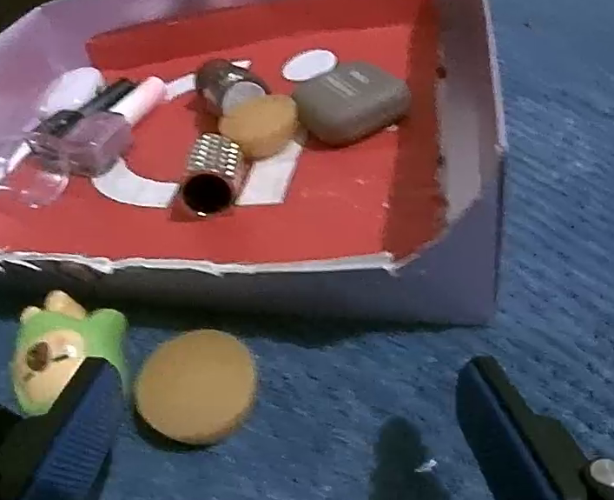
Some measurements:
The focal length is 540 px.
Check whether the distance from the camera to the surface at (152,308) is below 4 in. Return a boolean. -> False
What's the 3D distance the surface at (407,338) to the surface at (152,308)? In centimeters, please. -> 9.4 cm
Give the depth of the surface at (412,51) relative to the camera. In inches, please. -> 11.2 in
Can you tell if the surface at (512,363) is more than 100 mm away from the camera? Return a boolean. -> True
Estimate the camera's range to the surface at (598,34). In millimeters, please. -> 281 mm
